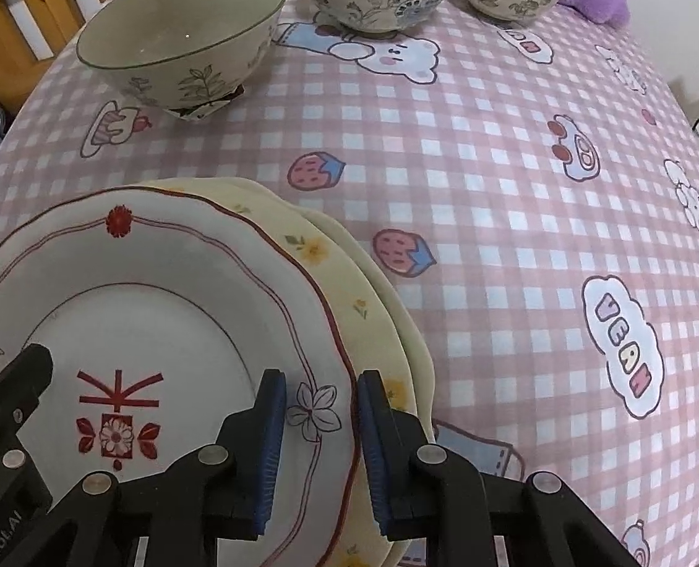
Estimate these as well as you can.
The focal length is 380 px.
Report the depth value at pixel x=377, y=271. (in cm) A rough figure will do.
It's roughly 14 centimeters from the lens.
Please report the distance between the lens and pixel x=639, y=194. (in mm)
Its depth is about 234 millimeters.
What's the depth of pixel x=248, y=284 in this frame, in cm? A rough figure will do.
13 centimeters, roughly.
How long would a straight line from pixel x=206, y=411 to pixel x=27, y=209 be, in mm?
That's roughly 196 millimeters.
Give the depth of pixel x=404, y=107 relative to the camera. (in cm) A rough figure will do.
Roughly 23 centimeters from the viewpoint.
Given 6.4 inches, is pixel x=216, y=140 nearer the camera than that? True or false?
false
